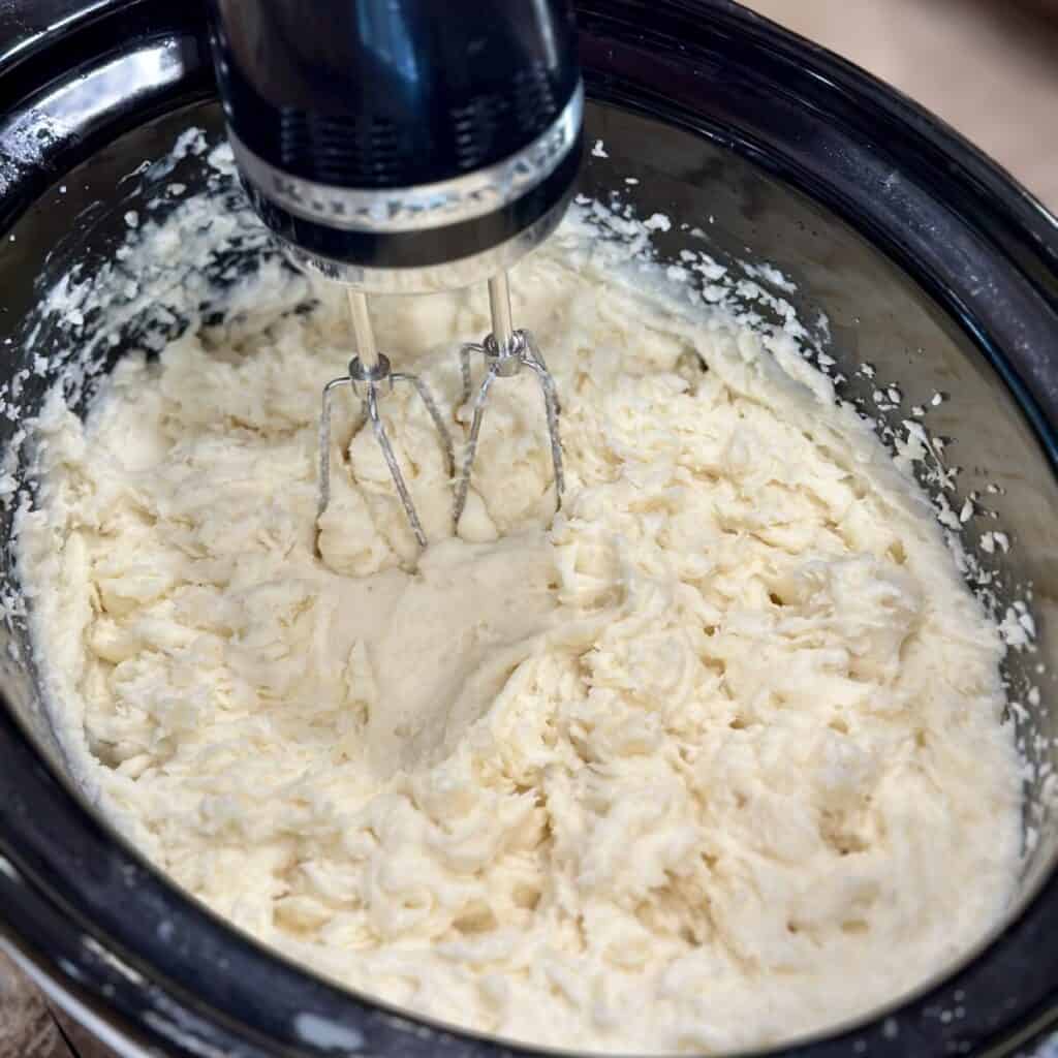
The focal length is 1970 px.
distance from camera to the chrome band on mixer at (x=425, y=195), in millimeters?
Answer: approx. 538 millimeters
